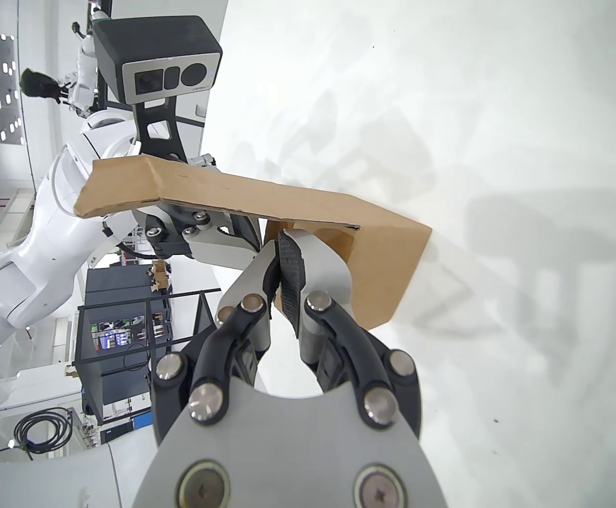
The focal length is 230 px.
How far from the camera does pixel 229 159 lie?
0.431 metres

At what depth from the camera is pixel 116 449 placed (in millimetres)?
309

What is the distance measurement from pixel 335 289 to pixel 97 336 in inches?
208.28

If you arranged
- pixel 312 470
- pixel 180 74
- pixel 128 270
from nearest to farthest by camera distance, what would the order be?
pixel 312 470
pixel 180 74
pixel 128 270

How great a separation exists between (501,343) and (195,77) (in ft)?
0.828

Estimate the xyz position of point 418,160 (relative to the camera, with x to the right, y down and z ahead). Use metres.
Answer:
(0.083, -0.058, 0.162)

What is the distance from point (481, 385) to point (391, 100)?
0.686 feet

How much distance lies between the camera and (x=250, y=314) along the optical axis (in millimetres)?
82

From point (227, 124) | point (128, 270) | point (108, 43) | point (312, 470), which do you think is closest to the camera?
point (312, 470)

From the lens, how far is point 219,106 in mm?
458

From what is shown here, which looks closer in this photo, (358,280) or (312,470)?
(312,470)

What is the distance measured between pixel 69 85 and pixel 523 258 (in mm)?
2514

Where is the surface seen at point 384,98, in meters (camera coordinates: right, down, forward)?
(0.066, -0.115, 0.181)

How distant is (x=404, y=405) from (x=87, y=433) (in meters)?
5.520

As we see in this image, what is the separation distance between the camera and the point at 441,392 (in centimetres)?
15.4

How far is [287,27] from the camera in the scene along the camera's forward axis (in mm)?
279

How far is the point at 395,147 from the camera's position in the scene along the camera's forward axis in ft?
0.575

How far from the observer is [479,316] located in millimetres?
136

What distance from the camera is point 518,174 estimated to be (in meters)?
0.118

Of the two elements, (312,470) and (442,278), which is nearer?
(312,470)

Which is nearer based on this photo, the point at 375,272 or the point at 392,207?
the point at 375,272

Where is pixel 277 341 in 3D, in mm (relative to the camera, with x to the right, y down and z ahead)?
(-33, 138, 316)

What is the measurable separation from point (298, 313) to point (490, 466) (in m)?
0.166
